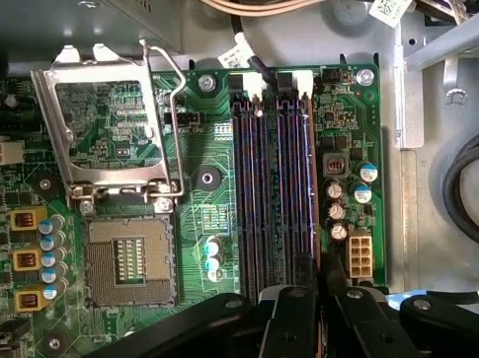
[request] In the real world, how wide is the CPU socket seen at (123, 259) (millimeters)? Roughly is fine. Number only.
[reply] 40
[request] What is the direct line distance between the CPU socket seen at (123, 259) and the ram seen at (310, 180) (millimeters)? Roughly is fine. Number only.
[reply] 94
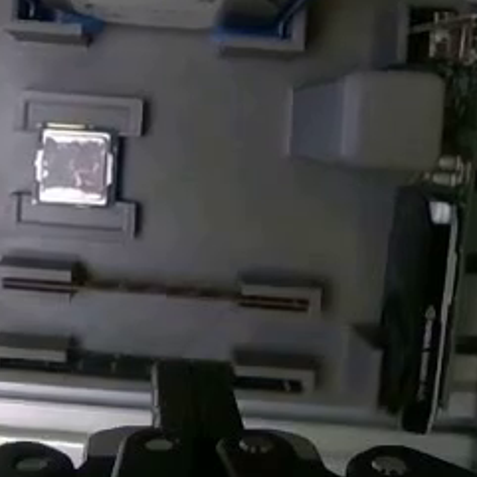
[request] In the real world, how wide is the small silver square chip seen at (76, 167) (millimeters)? Roughly is fine. Number only.
[reply] 35
[request] What is the direct line distance between the small silver square chip seen at (76, 167) and the grey plastic holder seen at (192, 177) (millimeters)? Roughly is fine. Number only.
[reply] 54
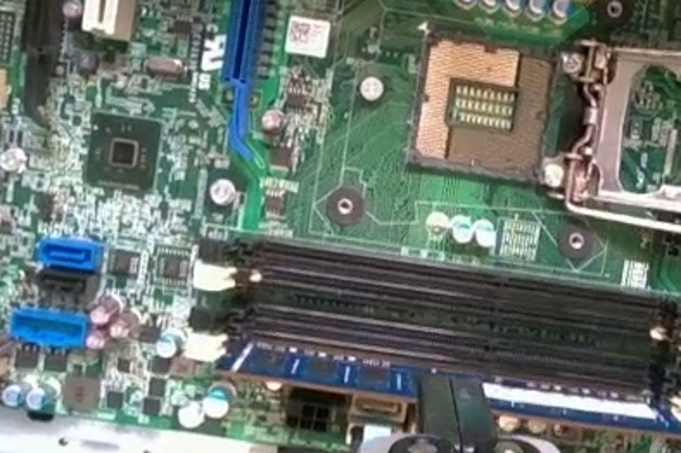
[request] In the real world, how wide is the open CPU socket seen at (479, 102) (millimeters)? Roughly is fine. Number only.
[reply] 40
[request] What is the direct line distance between the motherboard seen at (350, 137) and the open CPU socket seen at (479, 102) (millimeters)? Roughly is fine. Number only.
[reply] 42
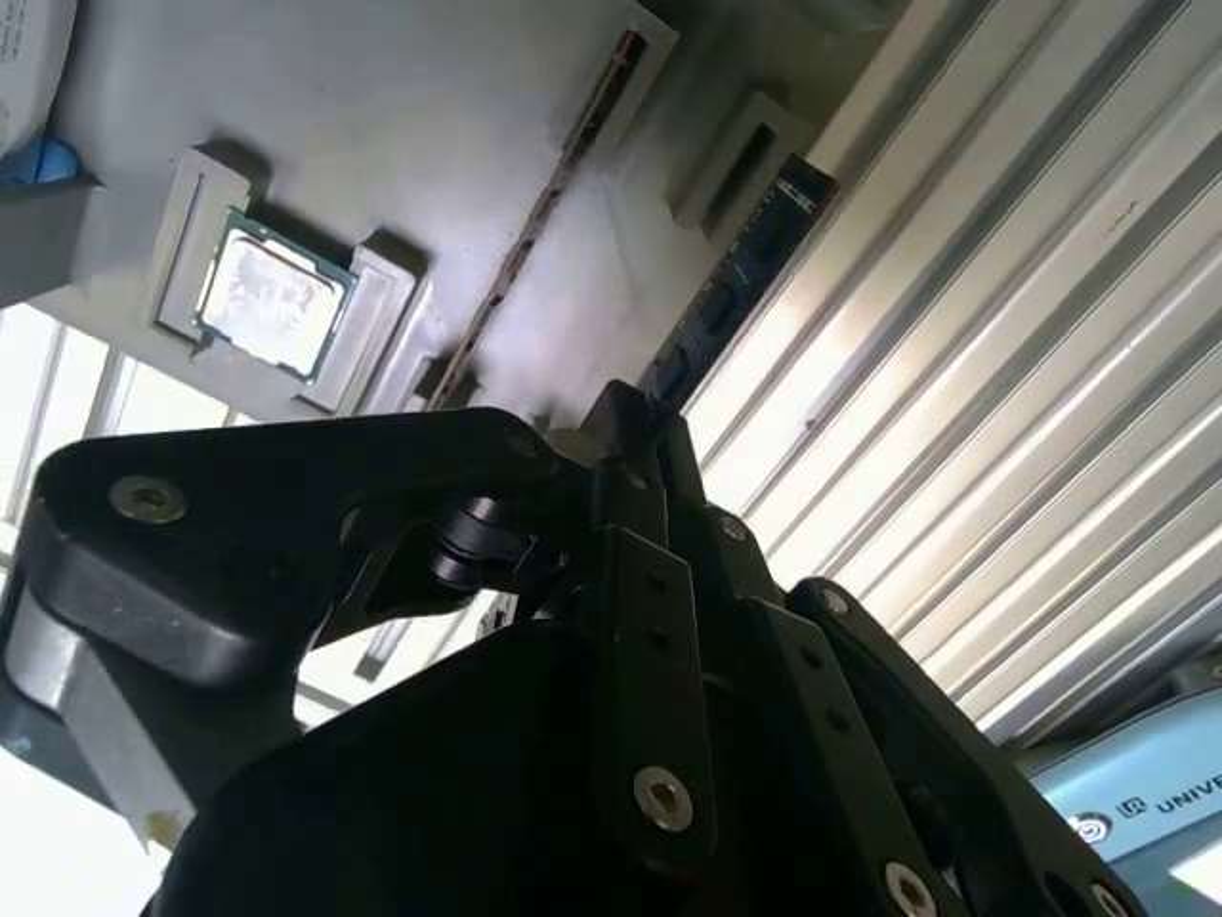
[request] What is the direct line distance between the square silver-topped processor chip seen at (273, 295) and the ram seen at (755, 258) (millimeters)? Roughly is fine. Number only.
[reply] 134
